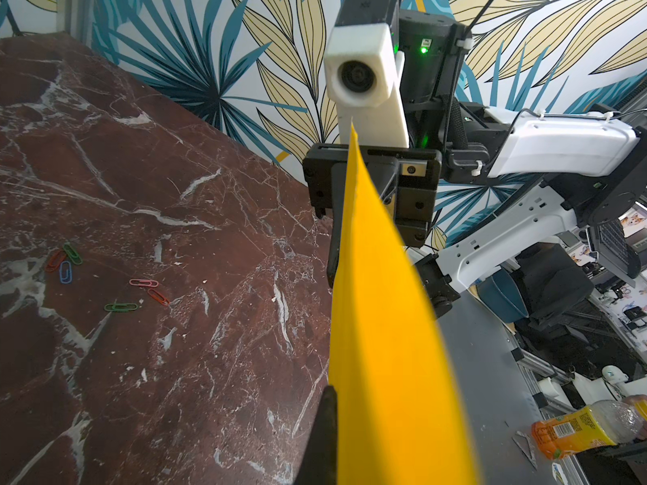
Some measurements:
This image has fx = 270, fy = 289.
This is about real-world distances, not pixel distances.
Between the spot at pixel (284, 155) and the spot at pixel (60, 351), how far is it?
55.0 cm

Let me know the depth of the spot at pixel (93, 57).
53.5 cm

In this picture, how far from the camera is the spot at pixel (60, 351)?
25.7 cm

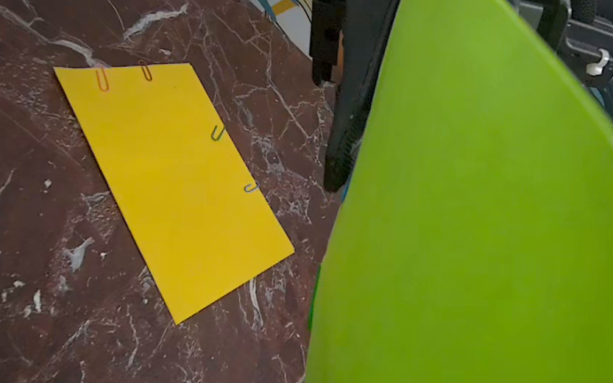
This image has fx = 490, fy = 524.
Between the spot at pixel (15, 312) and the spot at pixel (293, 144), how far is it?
34.7 cm

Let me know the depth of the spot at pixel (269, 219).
49.3 cm

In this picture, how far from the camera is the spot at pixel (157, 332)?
35.8 cm

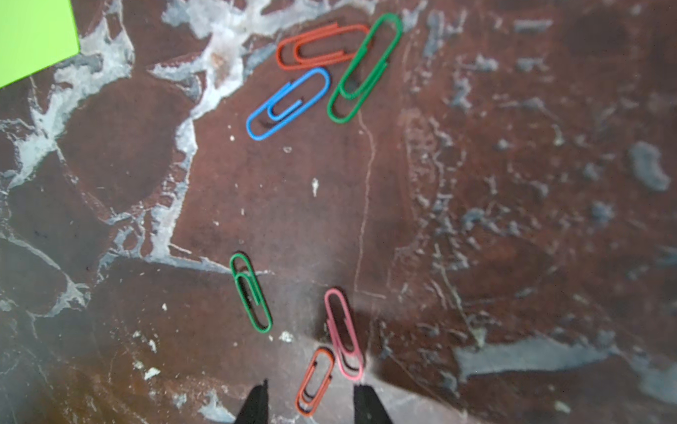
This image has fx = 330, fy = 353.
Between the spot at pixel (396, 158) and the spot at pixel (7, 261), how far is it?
21.9 cm

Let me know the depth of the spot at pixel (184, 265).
12.5 cm

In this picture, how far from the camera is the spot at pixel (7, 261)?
16.9 cm

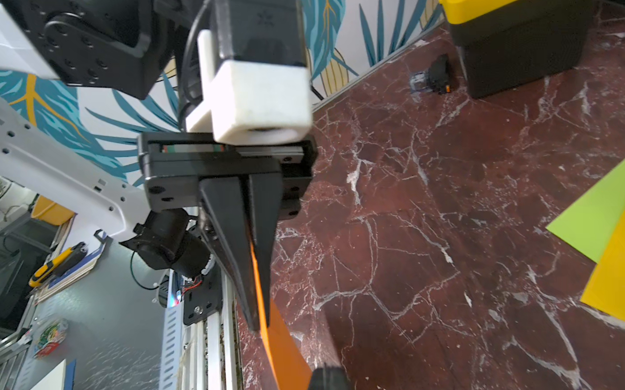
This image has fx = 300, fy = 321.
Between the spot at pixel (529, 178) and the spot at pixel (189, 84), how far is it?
38.2 cm

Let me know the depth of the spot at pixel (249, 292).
15.9 cm

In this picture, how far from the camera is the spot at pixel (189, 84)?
20.1 cm

